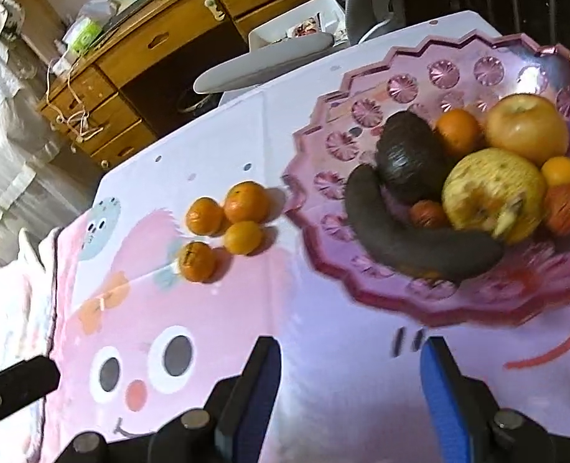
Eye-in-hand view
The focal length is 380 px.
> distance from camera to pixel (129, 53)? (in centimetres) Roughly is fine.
115 cm.
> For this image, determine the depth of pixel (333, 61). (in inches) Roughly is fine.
19 in.
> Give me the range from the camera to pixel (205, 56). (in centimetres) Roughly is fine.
156 cm.
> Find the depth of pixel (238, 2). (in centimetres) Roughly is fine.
105 cm.
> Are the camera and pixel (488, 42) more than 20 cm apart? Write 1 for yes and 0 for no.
1
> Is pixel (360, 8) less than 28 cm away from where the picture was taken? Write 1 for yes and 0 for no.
0
